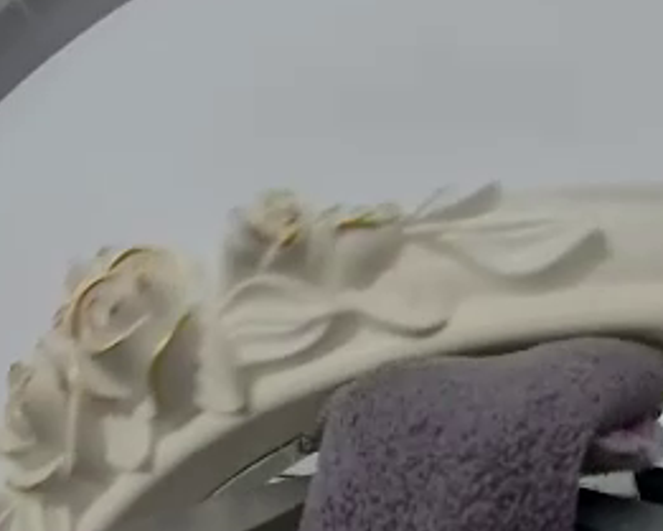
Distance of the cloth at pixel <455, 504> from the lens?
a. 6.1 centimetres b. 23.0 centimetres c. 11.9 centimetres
a
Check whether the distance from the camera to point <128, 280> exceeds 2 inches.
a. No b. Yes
b
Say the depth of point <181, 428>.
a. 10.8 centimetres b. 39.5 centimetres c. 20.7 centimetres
a
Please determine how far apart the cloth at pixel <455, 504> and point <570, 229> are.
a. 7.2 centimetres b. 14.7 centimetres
a
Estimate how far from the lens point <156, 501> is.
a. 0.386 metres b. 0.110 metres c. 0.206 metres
b
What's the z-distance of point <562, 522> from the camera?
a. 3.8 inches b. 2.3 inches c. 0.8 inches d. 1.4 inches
b
